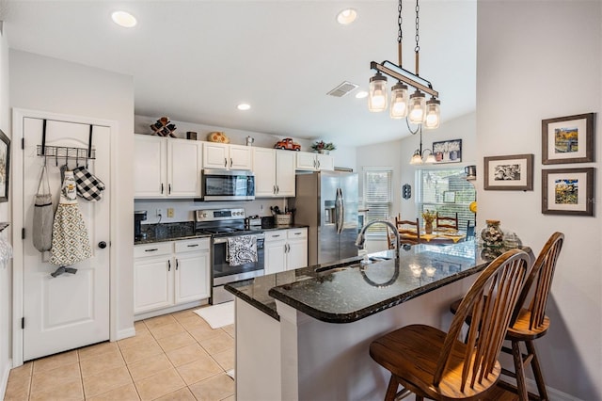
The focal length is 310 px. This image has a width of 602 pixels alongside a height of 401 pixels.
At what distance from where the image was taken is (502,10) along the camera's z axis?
2262mm

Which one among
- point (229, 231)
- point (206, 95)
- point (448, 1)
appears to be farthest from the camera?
point (229, 231)

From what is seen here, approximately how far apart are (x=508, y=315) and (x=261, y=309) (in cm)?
103

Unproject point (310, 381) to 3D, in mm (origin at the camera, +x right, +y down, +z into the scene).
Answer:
(40, 727, 1239)

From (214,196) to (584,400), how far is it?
12.6ft

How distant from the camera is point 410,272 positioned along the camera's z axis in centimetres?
153

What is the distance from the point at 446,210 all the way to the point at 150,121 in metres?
5.16

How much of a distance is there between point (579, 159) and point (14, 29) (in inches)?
154

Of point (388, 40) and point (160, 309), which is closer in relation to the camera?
point (388, 40)

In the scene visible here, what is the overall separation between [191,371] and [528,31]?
3.53 metres

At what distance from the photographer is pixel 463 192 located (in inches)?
219

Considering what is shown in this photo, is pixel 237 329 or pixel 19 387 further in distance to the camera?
pixel 19 387

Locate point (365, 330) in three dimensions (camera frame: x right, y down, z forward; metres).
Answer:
(0.30, 0.61, 1.46)

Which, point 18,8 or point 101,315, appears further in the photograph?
point 101,315

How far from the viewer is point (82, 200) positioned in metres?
2.72

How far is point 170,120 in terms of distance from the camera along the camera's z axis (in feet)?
13.6

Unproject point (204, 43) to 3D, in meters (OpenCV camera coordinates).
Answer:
(-0.79, -1.29, 2.54)

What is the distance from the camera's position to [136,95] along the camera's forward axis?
3346 mm

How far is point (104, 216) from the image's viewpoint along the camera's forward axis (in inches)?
112

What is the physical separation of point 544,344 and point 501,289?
1423mm

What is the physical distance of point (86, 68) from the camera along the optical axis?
2.73m

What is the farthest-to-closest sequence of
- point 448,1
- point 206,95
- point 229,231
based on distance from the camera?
point 229,231 > point 206,95 > point 448,1

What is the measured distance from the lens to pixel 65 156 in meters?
2.63
